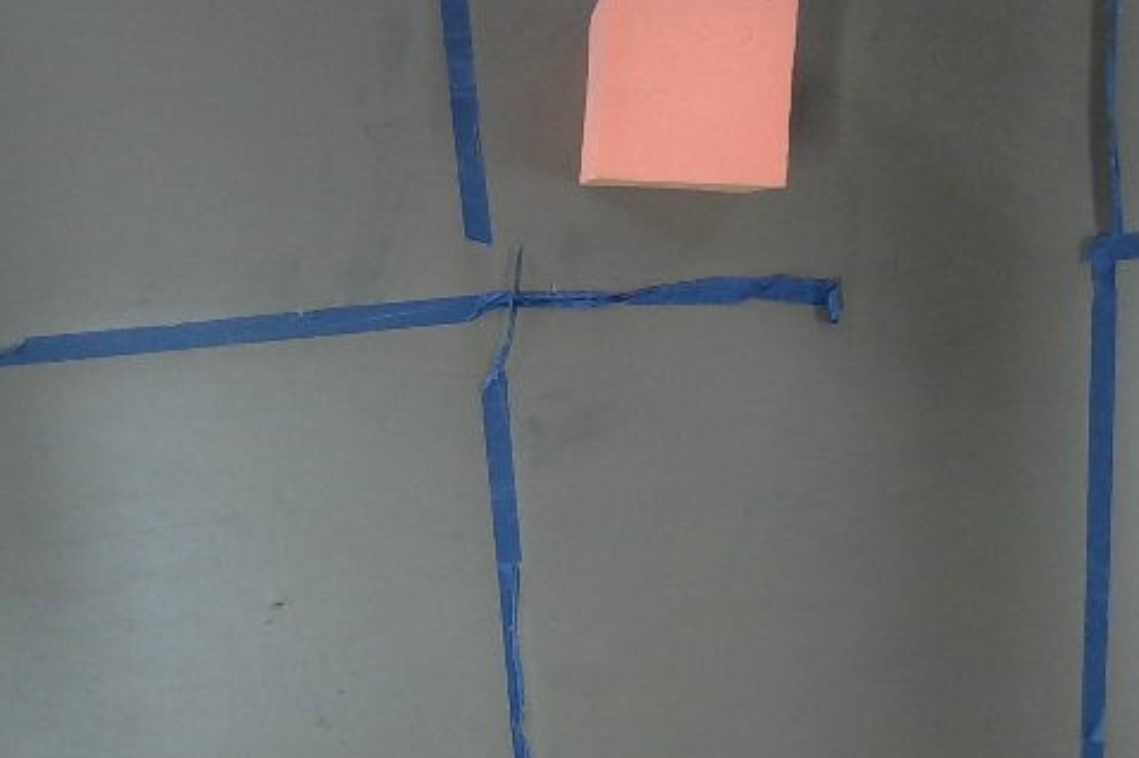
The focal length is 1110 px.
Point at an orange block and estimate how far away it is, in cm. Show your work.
Location: (692, 60)
Endpoints: (588, 81), (790, 94)
Size in the image = √((790 - 588)² + (94 - 81)²) = 202 px
Actual size ≈ 6.4 cm
Depth = focal length × actual size / size in the image = 1110 × 6.4 / 202 = 35.2 cm
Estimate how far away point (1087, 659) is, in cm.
45.6
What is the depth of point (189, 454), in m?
0.424
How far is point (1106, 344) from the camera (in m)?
0.428
